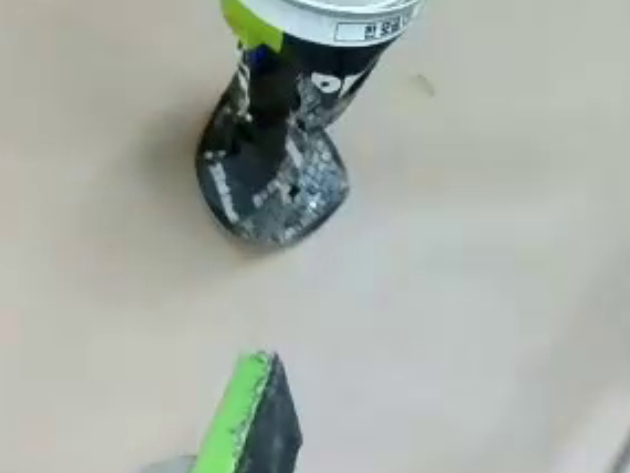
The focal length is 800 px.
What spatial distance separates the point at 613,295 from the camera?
0.303 meters

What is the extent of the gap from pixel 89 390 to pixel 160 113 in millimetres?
107

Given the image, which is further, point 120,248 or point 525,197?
point 525,197

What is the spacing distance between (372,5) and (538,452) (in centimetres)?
17.6

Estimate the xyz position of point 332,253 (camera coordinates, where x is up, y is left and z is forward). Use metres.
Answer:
(-0.006, -0.006, 0.291)

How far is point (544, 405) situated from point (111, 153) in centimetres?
18.4

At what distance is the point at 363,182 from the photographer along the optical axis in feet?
0.996

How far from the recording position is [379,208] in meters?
0.300

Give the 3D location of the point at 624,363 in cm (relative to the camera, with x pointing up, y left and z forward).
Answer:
(-5.1, -11.9, 29.3)

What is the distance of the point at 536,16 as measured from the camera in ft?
1.141

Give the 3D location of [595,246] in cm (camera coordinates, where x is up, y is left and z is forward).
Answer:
(-0.5, -11.2, 30.9)

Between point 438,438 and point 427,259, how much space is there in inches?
2.62

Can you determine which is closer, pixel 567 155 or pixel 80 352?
pixel 80 352

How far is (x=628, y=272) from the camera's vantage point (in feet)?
1.008

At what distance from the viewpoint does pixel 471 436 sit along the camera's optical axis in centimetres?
27.4

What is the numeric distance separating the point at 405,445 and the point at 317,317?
54 millimetres

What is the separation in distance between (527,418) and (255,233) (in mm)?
118

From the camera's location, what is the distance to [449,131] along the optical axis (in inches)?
12.51

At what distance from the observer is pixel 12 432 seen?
0.819ft

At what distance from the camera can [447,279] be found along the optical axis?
0.294 m

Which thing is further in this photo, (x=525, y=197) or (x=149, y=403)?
(x=525, y=197)
